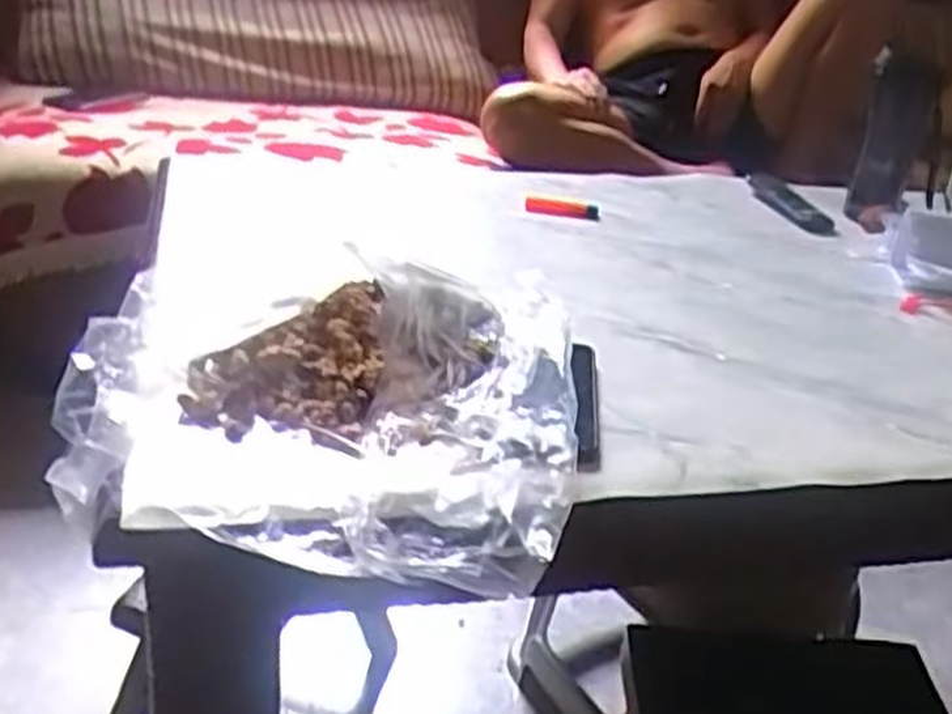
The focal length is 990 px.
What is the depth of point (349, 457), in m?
0.591
